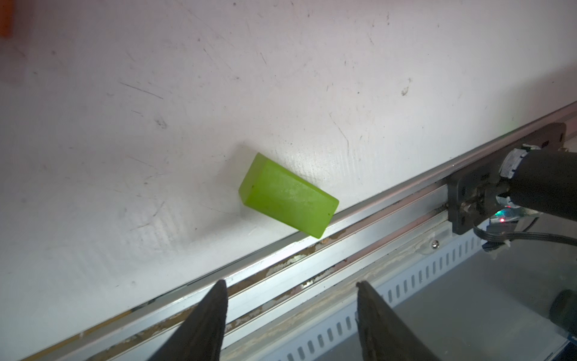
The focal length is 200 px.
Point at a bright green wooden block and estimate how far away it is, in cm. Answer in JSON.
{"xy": [275, 192], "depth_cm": 12.7}
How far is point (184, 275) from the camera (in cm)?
14.5
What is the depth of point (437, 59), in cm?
17.8
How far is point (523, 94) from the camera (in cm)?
23.0
